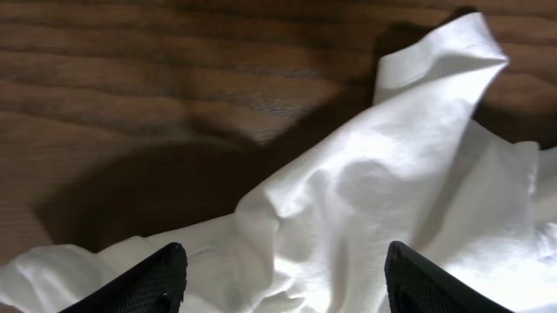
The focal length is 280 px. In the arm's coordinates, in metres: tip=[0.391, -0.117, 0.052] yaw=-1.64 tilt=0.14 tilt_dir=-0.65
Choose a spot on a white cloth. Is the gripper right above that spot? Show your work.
White cloth: at (412, 178)
Going straight down, the gripper lands at: (272, 199)
Gap right in the picture: about 0.071 m
Gap up in the picture: about 0.006 m
Picture right, in the arm's axes = (cos(yaw), sin(yaw)) = (cos(-1.64), sin(-1.64)) = (-0.069, -0.998)
Picture up, in the arm's axes = (-sin(yaw), cos(yaw)) = (0.998, -0.069)
Move = gap right * picture right + gap up * picture up = 0.071 * (-0.069, -0.998) + 0.006 * (0.998, -0.069) = (0.001, -0.071) m
Goal = tip + move = (0.391, -0.117) + (0.001, -0.071) = (0.392, -0.188) m
Length of the move = sqrt(0.001^2 + (-0.071)^2) = 0.071 m
Lined up (within 0.02 m)? 0.071 >= 0.02, so no
